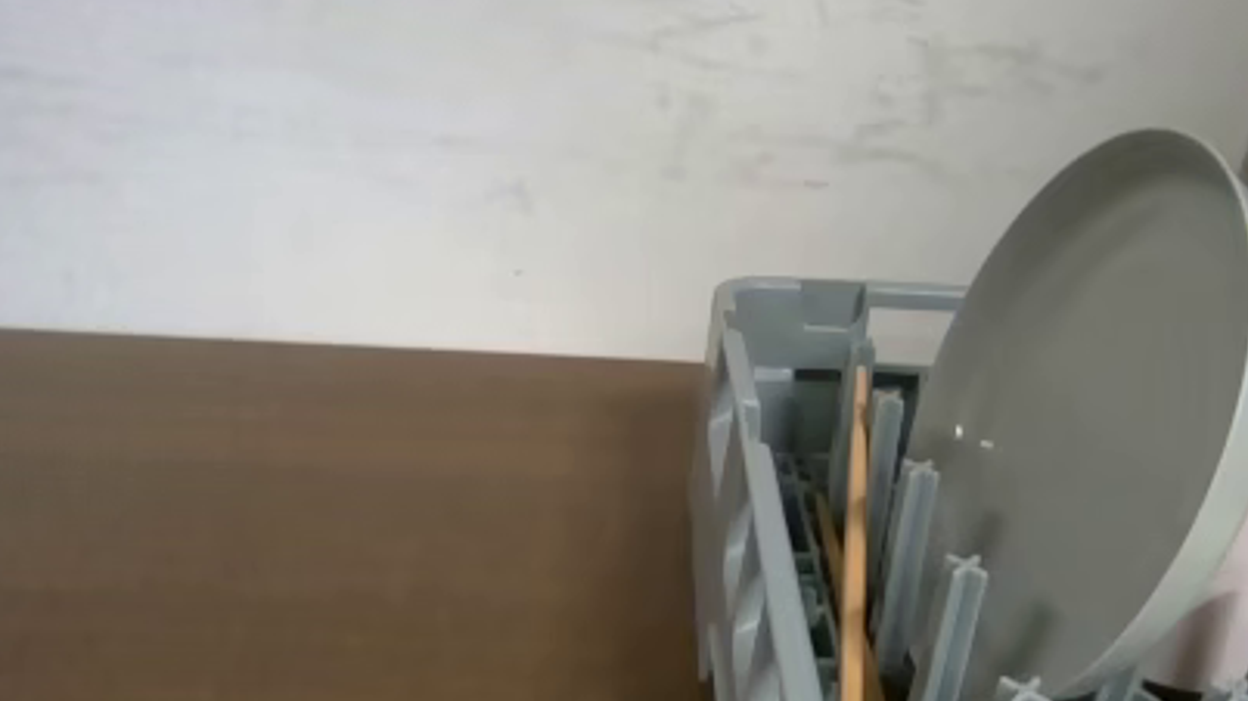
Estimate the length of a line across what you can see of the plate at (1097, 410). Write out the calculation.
Real span ≈ 17.0 cm
Edge pixels: (965, 684), (1225, 165)
Apparent span = √((1225 − 965)² + (684 − 165)²) = 580 px
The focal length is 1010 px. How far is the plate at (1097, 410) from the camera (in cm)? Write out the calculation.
Distance from the camera = focal length × real span ÷ apparent span = 1010 × 17.0 ÷ 580 = 29.6 cm
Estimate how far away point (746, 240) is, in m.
0.588
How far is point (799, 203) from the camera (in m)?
0.577
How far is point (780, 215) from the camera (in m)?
0.581
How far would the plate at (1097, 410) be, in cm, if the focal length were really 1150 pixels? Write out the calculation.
Distance from the camera = focal length × real span ÷ apparent span = 1150 × 17.0 ÷ 580 = 33.7 cm
